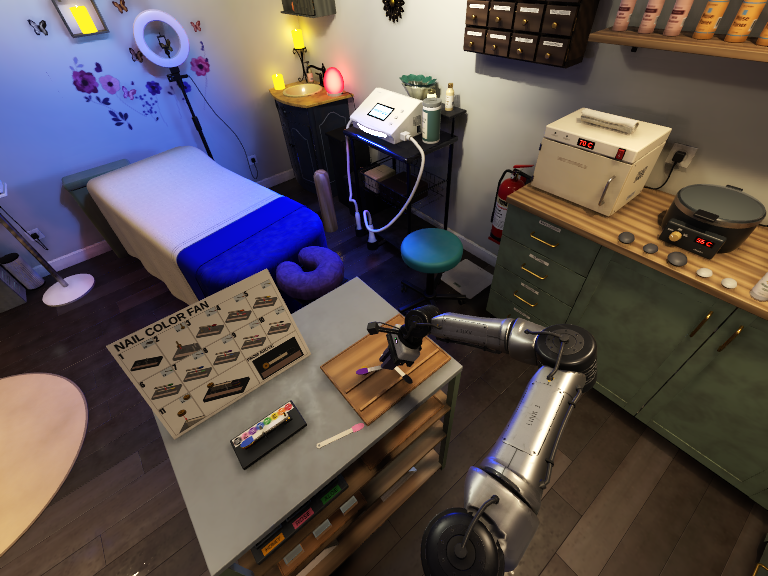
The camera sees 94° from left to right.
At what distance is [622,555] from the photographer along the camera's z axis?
4.521 ft

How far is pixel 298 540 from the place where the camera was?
3.165 feet

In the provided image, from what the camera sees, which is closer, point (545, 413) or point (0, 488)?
point (545, 413)

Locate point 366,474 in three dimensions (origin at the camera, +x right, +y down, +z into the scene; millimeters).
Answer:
(-53, 564, 1073)

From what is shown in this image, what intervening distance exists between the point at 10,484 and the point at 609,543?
2702 millimetres

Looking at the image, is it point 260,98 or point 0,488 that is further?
point 260,98

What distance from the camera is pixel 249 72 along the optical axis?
3.015m

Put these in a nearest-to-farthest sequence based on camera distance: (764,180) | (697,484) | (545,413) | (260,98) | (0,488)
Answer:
(545,413) → (764,180) → (697,484) → (0,488) → (260,98)

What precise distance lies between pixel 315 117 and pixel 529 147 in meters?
1.774

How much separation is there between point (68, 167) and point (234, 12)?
170.3 centimetres

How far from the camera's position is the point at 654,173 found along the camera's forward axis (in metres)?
1.545

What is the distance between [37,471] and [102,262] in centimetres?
173.8

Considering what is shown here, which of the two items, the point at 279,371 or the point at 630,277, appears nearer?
the point at 279,371

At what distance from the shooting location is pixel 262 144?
11.152 feet

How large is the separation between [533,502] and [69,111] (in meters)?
3.428

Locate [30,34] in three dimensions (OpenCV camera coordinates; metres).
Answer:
(-2.156, -1.546, 2.164)

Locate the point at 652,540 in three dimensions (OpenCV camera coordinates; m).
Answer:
(1.063, 1.000, 1.405)

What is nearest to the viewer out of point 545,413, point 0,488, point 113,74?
point 545,413

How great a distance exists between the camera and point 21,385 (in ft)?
6.895

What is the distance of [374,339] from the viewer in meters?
1.136

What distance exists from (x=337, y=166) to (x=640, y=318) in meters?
2.476

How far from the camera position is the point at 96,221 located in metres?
2.691

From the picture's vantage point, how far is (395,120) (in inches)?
83.42
